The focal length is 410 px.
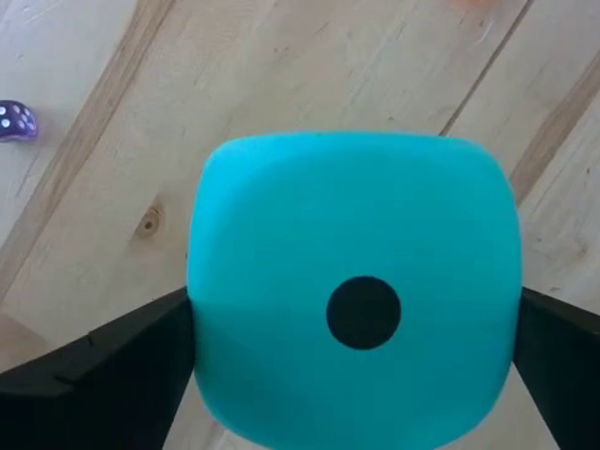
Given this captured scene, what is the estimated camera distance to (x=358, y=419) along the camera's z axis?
0.306 ft

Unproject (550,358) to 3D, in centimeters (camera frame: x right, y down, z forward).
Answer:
(5.3, 2.8, 8.3)

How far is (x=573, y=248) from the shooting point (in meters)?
0.169

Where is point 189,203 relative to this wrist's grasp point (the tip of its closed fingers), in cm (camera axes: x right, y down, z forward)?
(-6.1, -2.9, 6.2)

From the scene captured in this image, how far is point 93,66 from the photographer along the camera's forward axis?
0.165 metres

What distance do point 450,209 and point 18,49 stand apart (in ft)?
0.582

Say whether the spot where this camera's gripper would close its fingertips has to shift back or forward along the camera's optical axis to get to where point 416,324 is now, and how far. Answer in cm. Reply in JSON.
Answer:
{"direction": "back", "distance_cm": 1.8}

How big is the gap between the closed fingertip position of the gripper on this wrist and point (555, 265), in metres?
0.114

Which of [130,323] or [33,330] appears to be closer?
[130,323]

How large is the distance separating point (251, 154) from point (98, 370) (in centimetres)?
5.2

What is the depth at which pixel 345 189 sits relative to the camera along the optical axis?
0.291 feet

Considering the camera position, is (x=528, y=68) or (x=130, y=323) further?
(x=528, y=68)

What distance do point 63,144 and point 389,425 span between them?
16.1cm

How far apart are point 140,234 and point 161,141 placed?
0.040 m

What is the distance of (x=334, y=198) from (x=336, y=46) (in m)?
0.099

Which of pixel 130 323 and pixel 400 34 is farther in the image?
pixel 400 34

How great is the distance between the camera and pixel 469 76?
0.162m

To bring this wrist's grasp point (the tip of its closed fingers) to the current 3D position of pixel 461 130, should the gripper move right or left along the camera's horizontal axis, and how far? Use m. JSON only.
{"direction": "right", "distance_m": 0.052}

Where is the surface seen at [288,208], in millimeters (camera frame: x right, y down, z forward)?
(-3, -4, 89)

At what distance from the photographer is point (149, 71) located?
6.50 inches

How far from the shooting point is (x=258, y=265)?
90mm

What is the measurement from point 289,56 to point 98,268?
11.9cm

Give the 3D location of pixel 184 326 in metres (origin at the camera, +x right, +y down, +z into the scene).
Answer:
(-0.026, 0.023, 0.093)

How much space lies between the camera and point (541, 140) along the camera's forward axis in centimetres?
16.4

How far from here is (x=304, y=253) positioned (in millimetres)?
90
